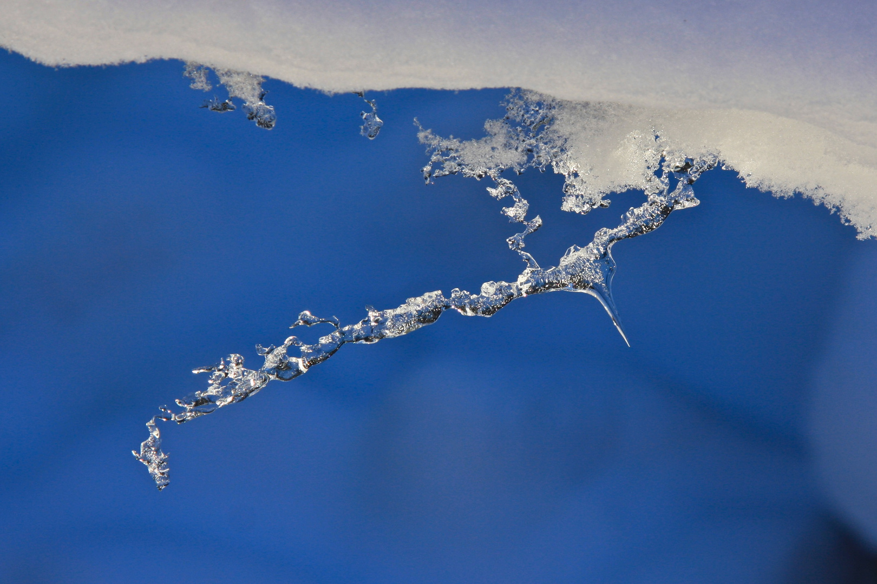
Q1. how long is the frost crystal at (x=479, y=158)
A1. Best guess, 4 inches.

Q2. Need depth of the frost crystal at (x=479, y=158) from the camera.
A2. 3 inches, roughly.

